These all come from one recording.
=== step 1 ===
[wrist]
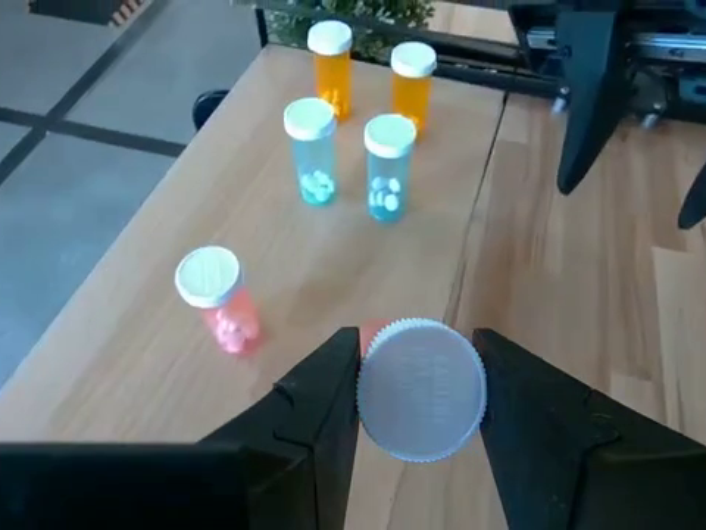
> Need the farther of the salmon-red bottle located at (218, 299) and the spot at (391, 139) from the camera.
The spot at (391, 139).
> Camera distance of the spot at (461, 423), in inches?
About 4 in.
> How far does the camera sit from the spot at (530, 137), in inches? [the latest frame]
About 21 in.
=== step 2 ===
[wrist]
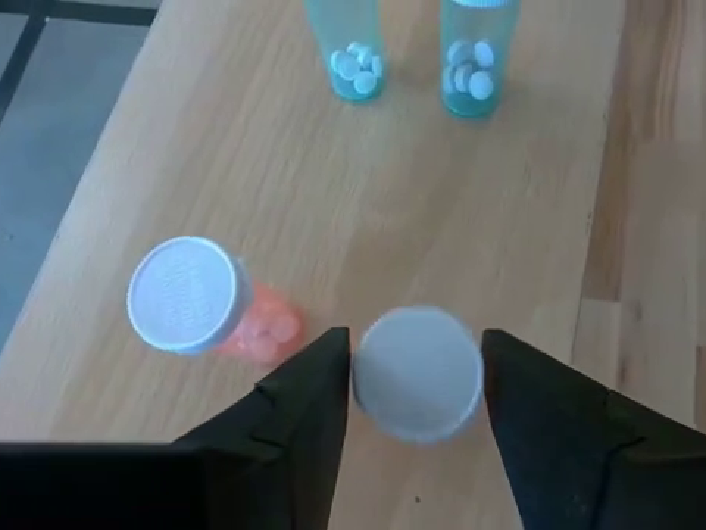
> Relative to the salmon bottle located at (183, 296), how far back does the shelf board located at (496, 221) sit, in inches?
About 2 in.
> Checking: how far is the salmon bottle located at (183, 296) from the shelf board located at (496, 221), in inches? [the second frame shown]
About 4 in.
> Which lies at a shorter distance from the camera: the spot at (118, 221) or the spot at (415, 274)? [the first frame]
The spot at (415, 274).
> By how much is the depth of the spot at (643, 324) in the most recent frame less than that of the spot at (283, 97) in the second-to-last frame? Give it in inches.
3 in.
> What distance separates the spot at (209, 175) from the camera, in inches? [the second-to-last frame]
About 12 in.
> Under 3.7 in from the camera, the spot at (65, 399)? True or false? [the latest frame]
False.
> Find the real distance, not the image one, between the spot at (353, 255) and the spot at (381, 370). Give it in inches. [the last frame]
About 3 in.
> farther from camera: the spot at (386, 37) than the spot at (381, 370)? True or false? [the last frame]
True.
